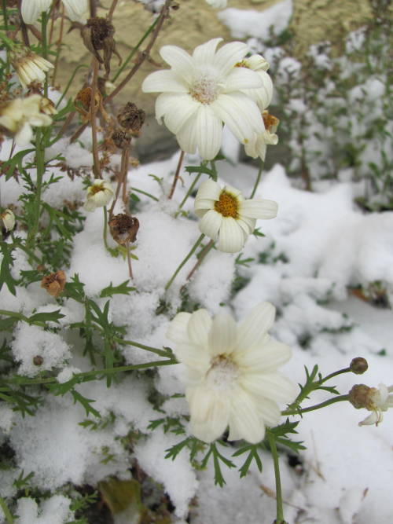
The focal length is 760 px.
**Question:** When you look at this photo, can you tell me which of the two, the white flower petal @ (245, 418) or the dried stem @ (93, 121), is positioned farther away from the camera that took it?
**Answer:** The dried stem is farther.

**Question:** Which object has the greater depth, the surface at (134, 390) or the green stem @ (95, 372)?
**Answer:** the surface at (134, 390)

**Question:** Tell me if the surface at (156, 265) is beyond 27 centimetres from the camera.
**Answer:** Yes

